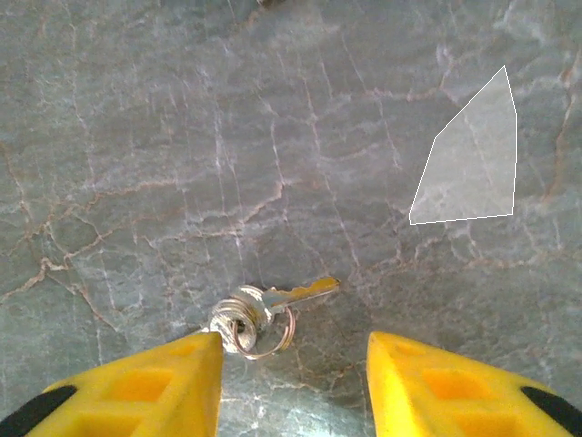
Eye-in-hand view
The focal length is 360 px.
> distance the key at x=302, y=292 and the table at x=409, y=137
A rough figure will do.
About 6 centimeters.
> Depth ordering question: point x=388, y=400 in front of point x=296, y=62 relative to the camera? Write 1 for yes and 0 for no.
1
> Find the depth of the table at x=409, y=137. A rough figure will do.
About 11 centimeters.
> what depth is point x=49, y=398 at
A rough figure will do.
About 6 centimeters.
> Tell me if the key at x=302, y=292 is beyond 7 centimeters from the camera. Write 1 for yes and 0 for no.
1
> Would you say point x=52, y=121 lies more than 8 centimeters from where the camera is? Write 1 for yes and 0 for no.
1
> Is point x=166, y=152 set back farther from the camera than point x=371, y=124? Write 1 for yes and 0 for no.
1
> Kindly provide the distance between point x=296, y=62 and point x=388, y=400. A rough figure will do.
About 10 centimeters.
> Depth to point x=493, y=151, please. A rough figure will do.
About 10 centimeters.
